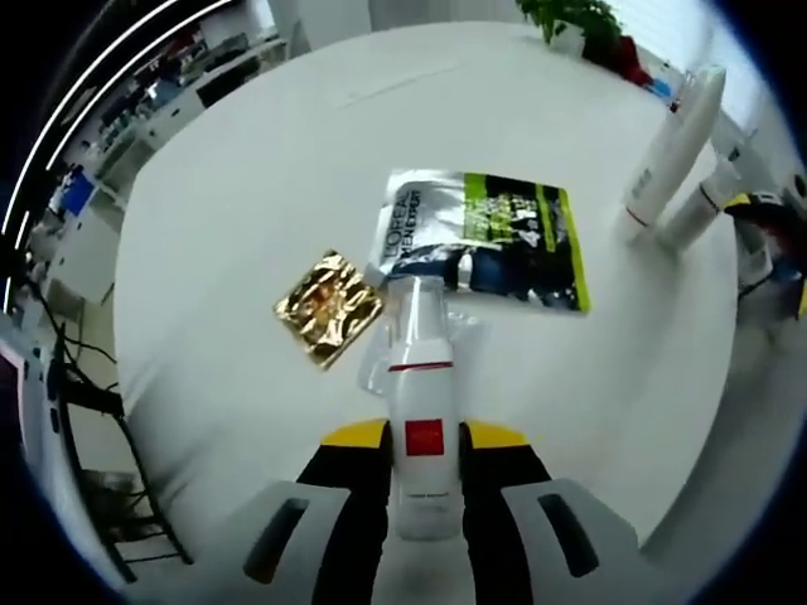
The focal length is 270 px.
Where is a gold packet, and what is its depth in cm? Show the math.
Pixel: (332, 305)
Endpoints: (299, 339), (361, 275)
Span in the image = √((361 − 299)² + (339 − 275)²) = 89 px
True span ≈ 6.3 cm
Depth = focal length × true span / span in the image = 270 × 6.3 / 89 = 19.1 cm
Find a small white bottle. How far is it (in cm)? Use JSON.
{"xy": [424, 415], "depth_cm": 10.2}
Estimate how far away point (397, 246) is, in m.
0.190
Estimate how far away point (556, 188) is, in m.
0.204
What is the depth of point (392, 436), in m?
0.101
